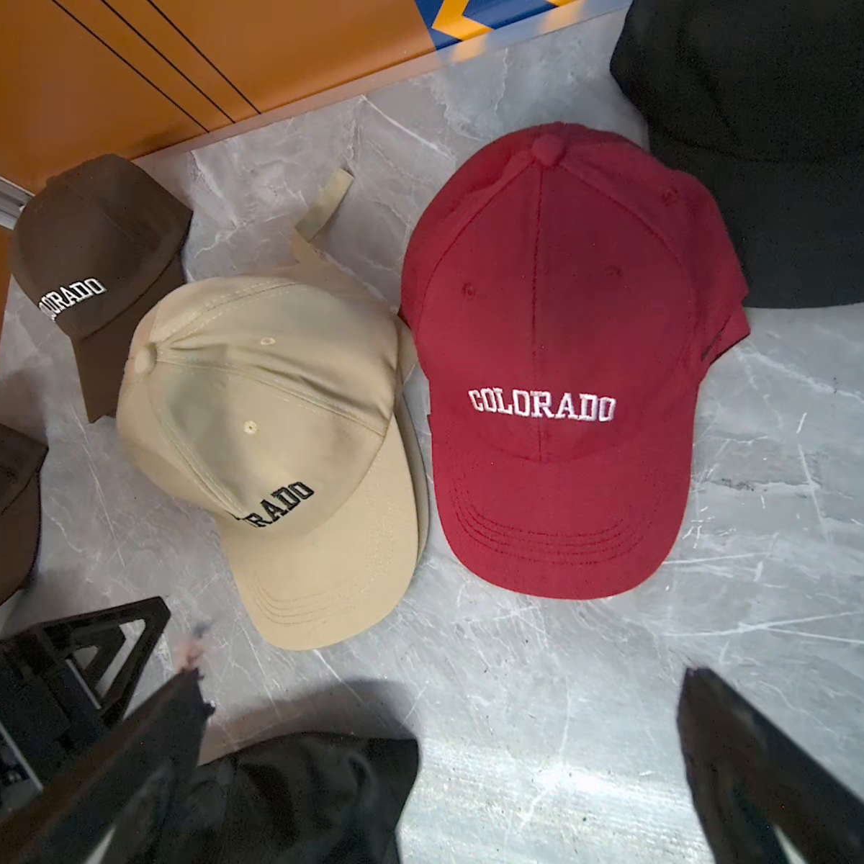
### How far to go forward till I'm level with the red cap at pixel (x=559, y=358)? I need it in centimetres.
Estimated 16 centimetres.

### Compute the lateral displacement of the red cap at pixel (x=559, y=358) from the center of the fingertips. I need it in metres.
Maybe 0.06 metres right.

